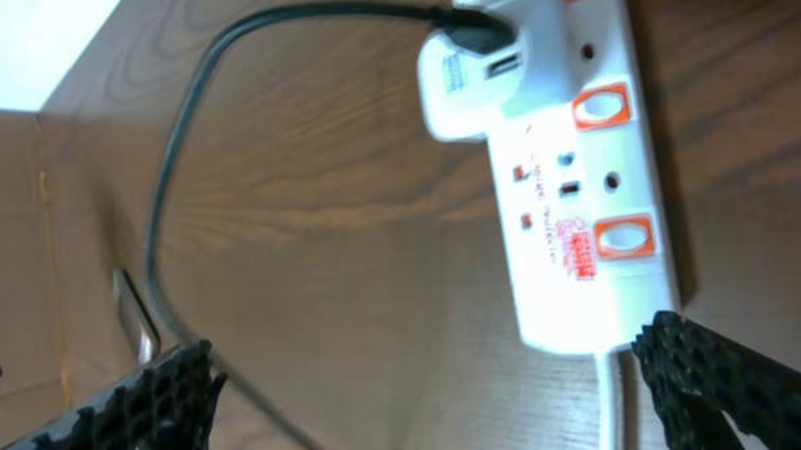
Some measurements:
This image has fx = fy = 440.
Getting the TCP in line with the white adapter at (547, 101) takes five centimetres to the right and four centimetres up.
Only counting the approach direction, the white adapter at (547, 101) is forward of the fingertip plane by ten centimetres.
